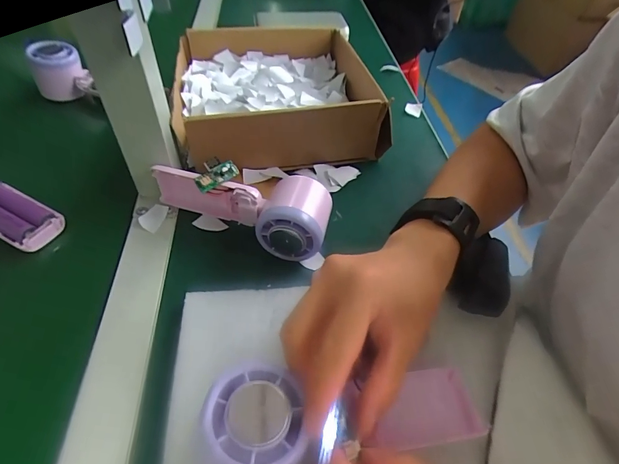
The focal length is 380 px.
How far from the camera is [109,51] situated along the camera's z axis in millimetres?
262

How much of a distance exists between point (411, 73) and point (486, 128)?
3.762 feet

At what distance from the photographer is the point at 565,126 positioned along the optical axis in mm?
286

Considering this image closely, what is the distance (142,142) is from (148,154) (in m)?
0.013

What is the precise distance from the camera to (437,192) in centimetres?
33.4

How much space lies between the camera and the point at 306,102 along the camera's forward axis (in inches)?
17.31

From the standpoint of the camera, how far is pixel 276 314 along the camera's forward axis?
0.287m

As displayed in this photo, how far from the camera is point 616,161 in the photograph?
9.64 inches

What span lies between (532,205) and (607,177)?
0.319 ft

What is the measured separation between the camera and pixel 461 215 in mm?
279

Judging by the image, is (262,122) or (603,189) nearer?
(603,189)

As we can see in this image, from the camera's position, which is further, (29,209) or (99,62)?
(29,209)

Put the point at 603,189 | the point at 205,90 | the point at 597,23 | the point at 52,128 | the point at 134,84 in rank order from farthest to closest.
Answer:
the point at 597,23, the point at 52,128, the point at 205,90, the point at 134,84, the point at 603,189

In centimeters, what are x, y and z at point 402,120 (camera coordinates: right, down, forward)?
(12.1, -14.6, 49.0)

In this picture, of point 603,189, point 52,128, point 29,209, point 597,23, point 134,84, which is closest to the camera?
point 603,189

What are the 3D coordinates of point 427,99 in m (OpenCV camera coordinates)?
(0.507, -0.570, 1.618)

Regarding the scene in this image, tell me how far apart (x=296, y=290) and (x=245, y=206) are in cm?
8.5

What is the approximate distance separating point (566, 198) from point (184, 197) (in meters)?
0.314

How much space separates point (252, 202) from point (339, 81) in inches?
9.90

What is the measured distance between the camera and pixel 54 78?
46.2 cm

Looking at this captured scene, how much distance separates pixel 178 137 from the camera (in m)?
0.364

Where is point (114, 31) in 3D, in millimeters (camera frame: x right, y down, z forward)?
(-129, -133, 249)

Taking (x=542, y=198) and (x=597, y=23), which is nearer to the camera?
(x=542, y=198)
